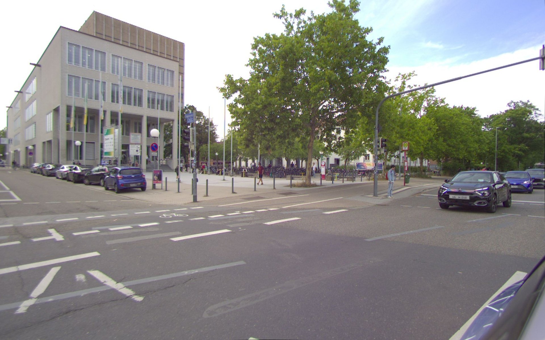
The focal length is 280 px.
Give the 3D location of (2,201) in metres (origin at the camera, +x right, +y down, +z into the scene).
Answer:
(-11.05, 1.38, 11.70)

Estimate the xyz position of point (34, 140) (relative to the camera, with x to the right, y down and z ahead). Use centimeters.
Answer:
(-4480, -491, 5379)

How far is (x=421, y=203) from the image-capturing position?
42.3 ft

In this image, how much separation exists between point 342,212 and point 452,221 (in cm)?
329

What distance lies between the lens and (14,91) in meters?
66.8

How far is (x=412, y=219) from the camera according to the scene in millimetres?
8568

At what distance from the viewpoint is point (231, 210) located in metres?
9.97

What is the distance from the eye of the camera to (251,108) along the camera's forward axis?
1557 centimetres

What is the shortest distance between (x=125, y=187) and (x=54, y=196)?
340 cm

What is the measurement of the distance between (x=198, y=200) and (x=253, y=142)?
7250mm

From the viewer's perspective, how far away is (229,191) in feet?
54.3

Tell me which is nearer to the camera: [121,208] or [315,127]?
[121,208]

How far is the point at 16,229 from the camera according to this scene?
6.62 meters

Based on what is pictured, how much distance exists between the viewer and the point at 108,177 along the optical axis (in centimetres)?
1759

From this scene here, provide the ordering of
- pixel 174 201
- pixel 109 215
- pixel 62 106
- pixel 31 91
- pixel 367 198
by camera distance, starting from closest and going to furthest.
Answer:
pixel 109 215
pixel 174 201
pixel 367 198
pixel 62 106
pixel 31 91

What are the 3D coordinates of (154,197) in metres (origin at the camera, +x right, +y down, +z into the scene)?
(-5.76, 1.50, 14.18)

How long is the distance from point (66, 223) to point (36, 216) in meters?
1.89

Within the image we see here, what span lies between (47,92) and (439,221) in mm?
55142

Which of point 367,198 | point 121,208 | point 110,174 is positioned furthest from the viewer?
point 110,174

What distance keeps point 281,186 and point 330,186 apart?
341 cm

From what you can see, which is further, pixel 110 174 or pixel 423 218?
pixel 110 174

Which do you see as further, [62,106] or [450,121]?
[62,106]

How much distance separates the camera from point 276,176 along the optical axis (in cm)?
3541
